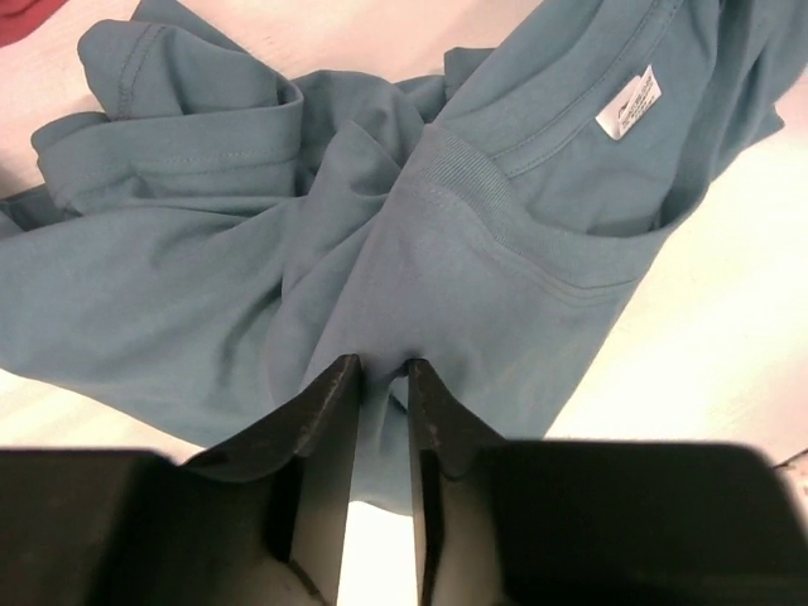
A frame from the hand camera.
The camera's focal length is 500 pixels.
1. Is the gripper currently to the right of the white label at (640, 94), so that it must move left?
No.
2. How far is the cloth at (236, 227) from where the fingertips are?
About 10.7 centimeters.
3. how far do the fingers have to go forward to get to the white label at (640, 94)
About 12.3 centimeters.
